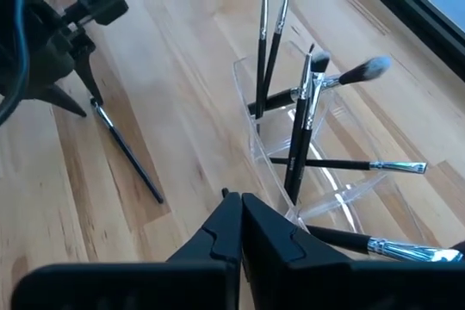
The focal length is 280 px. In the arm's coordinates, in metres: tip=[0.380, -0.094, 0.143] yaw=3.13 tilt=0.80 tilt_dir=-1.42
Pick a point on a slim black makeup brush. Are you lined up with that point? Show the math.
Slim black makeup brush: pixel (261, 54)
Spot straight below the gripper: (258, 247)
Gap right in the picture ≈ 0.014 m
Gap up in the picture ≈ 0.135 m
Picture right, in the arm's axes = (cos(yaw), sin(yaw)) = (cos(3.13), sin(3.13)) = (-1.000, 0.012)
Picture up, in the arm's axes = (-sin(yaw), cos(yaw)) = (-0.012, -1.000)
Move = gap right × picture right + gap up × picture up = 0.014 × (-1.000, 0.012) + 0.135 × (-0.012, -1.000) = (-0.016, -0.135) m
New position = tip + move = (0.380, -0.094) + (-0.016, -0.135) = (0.364, -0.229) m
Distance to move = √((-0.016)² + (-0.135)²) = 0.136 m
Lined up (within 0.02 m)? 0.136 ≥ 0.02, so no
